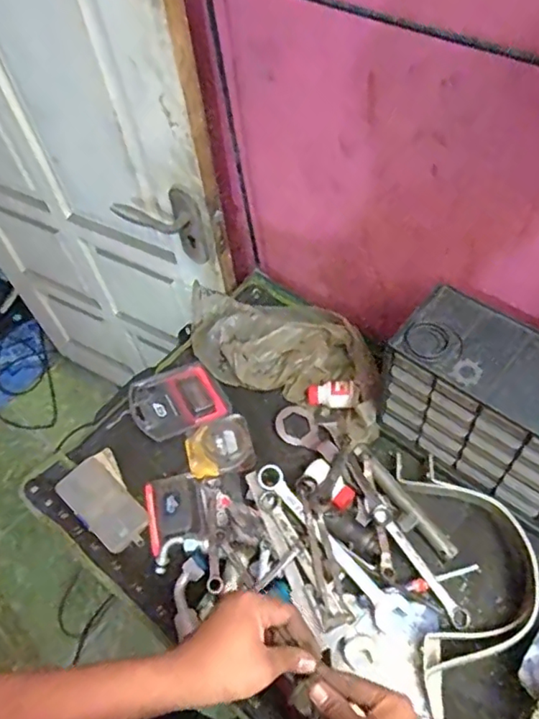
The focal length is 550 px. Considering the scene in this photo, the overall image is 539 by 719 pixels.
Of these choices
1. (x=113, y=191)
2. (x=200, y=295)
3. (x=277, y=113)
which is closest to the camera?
(x=277, y=113)

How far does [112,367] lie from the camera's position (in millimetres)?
1593

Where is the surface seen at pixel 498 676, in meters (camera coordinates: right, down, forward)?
(0.261, 0.361, 0.627)

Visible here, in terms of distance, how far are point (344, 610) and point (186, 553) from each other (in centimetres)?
20.8

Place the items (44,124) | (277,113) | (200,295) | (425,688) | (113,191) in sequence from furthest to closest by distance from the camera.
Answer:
(113,191), (44,124), (200,295), (277,113), (425,688)

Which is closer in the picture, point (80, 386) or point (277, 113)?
point (277, 113)

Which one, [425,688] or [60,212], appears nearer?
[425,688]

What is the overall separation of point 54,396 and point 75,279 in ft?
1.924

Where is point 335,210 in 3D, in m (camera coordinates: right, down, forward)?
(0.091, -0.203, 0.750)

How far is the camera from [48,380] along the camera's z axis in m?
1.790

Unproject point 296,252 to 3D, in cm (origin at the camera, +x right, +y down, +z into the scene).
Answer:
(4.3, -17.0, 87.3)

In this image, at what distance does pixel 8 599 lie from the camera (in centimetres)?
141.9

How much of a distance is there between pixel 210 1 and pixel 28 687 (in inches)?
26.48

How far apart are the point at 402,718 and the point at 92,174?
43.51 inches

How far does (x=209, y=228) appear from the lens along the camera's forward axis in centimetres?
87.8

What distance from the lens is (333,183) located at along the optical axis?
2.340 feet

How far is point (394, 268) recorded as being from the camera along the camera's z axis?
80.2 cm

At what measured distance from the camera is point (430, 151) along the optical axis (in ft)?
1.958

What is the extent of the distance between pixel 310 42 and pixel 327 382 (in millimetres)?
431

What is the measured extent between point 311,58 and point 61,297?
968 mm

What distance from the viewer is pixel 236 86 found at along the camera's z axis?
68.8 cm

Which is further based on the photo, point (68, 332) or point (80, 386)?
point (80, 386)

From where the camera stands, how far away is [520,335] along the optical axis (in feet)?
2.046
